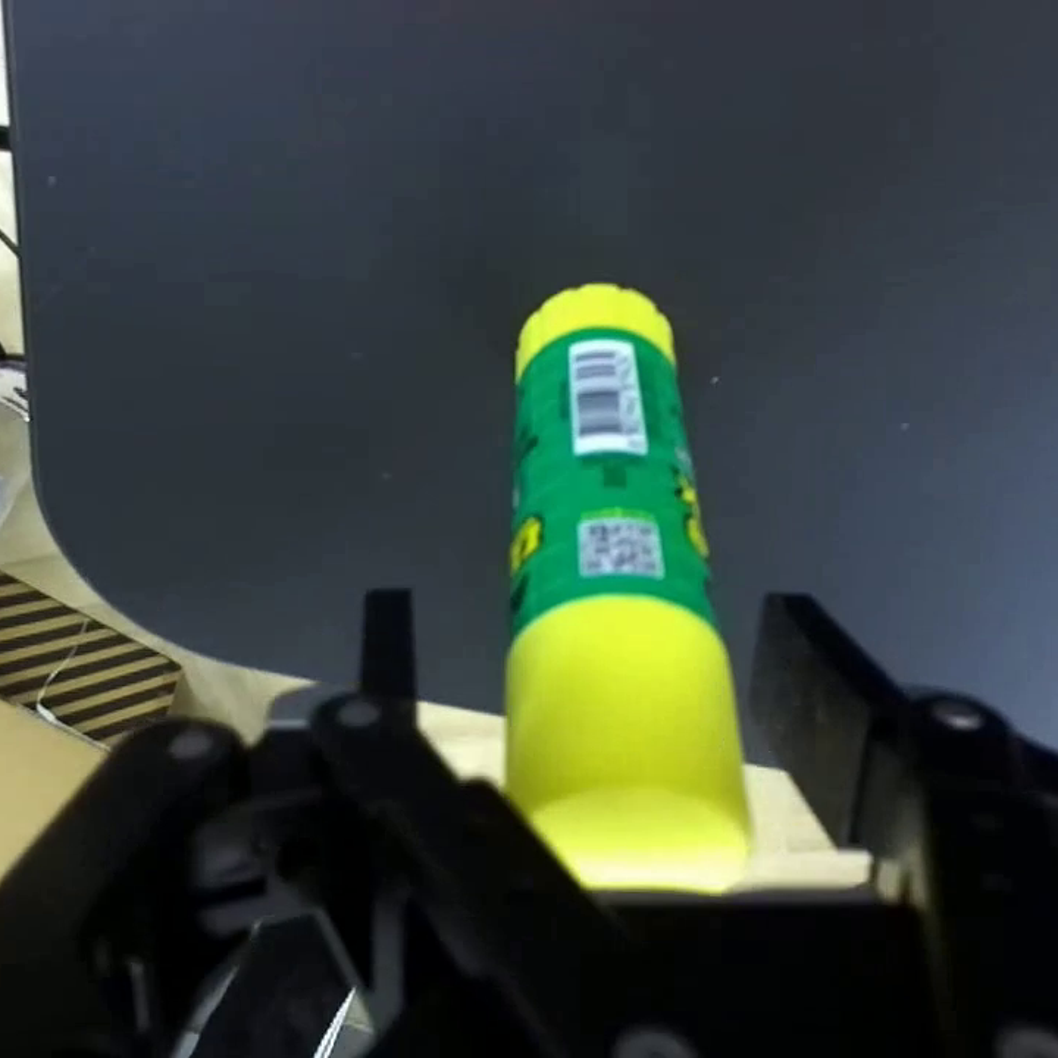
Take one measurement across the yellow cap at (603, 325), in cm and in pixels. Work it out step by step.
Real size ~ 2.7 cm
Edge pixels: (520, 335), (666, 319)
Apparent size = sqrt((666 - 520)**2 + (335 - 319)**2) = 147 px
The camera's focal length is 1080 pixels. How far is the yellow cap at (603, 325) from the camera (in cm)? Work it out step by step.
Depth = focal length * real size / apparent size = 1080 * 2.7 / 147 = 19.8 cm
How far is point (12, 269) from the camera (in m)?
1.076
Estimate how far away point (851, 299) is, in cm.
20.1
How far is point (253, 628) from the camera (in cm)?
27.4
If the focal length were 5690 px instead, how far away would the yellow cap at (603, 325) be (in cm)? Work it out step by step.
Depth = focal length * real size / apparent size = 5690 * 2.7 / 147 = 104.5 cm
